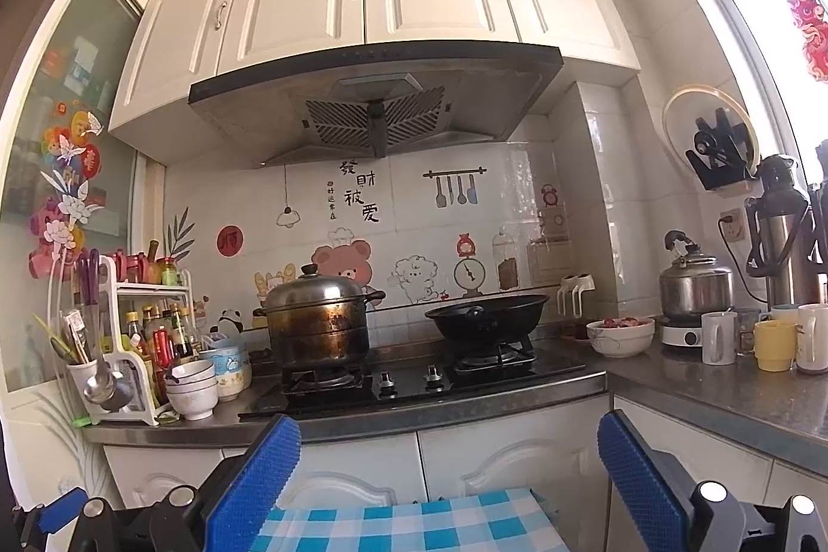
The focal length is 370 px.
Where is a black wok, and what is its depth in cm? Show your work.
Position in the image: (501, 319)
Endpoints: (440, 331), (539, 316)
Apparent size = sqrt((539 - 440)**2 + (331 - 316)**2) = 100 px
True size ~ 24.6 cm
Distance from the camera = focal length * true size / apparent size = 370 * 24.6 / 100 = 91.0 cm
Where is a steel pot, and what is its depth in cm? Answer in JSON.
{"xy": [314, 314], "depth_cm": 78.4}
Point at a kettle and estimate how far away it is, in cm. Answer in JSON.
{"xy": [768, 257], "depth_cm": 56.4}
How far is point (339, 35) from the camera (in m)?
0.732
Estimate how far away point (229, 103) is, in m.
0.652
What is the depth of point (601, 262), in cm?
106.2
